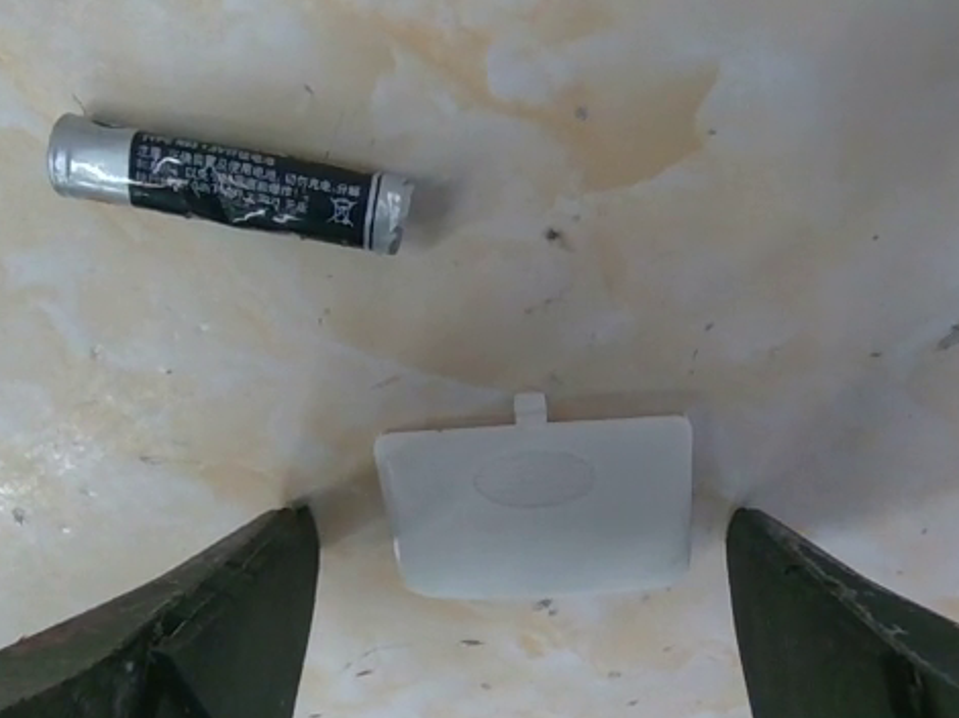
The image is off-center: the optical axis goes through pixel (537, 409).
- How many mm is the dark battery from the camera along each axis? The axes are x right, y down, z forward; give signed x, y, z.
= (-35, -27, 106)
